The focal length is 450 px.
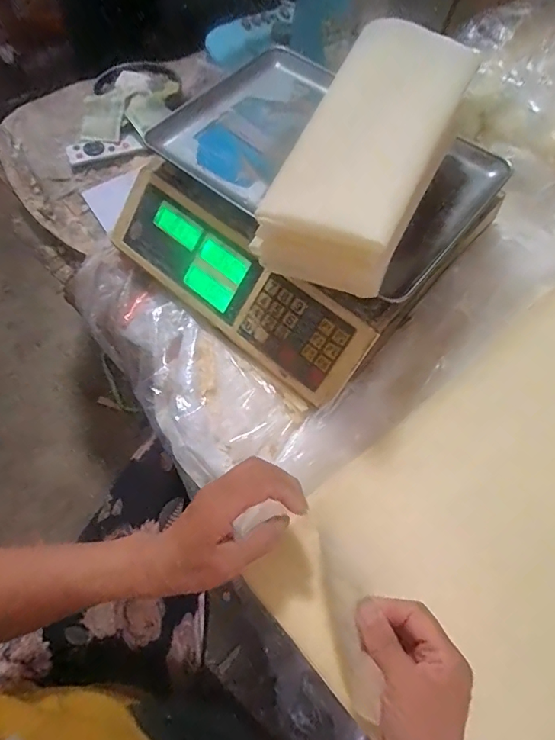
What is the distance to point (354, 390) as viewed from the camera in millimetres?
449

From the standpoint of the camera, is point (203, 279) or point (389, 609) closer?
point (389, 609)

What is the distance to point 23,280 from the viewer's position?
1.143 metres

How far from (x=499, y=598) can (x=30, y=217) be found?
754 mm

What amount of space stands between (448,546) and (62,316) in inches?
39.37

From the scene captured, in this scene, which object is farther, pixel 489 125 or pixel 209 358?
pixel 489 125

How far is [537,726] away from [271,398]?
1.152 ft

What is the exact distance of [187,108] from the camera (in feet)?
1.656

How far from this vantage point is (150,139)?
496 millimetres

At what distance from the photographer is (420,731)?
272 millimetres

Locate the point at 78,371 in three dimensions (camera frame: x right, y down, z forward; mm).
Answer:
(-459, 3, 1046)

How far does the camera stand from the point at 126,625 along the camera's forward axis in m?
0.453

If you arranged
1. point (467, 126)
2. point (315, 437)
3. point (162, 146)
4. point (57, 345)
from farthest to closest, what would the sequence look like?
1. point (57, 345)
2. point (467, 126)
3. point (162, 146)
4. point (315, 437)

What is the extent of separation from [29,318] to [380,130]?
999 mm

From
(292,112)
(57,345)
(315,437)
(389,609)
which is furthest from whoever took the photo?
(57,345)

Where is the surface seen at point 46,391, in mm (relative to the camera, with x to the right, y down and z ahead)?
(-529, 50, 1039)

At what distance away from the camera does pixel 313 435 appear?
1.455 ft

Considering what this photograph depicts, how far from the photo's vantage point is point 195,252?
501 millimetres

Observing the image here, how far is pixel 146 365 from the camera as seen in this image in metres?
0.514

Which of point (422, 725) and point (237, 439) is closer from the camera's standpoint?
point (422, 725)

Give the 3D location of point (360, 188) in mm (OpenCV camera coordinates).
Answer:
(71, -156, 389)

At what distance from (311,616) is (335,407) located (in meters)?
0.184

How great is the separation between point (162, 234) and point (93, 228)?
6.44 inches
